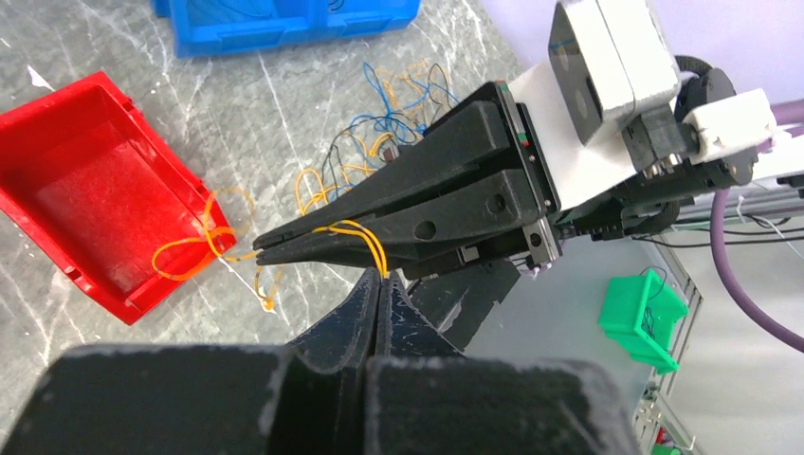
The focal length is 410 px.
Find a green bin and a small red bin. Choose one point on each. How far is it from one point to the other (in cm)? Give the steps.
Green bin: at (643, 310), depth ≈ 67.3 cm
Small red bin: at (104, 198), depth ≈ 38.8 cm
Gap in the image plane ≈ 70.4 cm
Depth gap = 67.3 − 38.8 = 28.5 cm
Distance = √(gap in the image plane² + depth gap²) = √(70.4² + 28.5²) = 76.0 cm
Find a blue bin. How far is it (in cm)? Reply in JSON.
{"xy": [305, 21], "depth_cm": 46.1}
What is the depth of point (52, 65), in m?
0.383
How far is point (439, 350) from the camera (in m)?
0.078
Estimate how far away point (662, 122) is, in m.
0.123
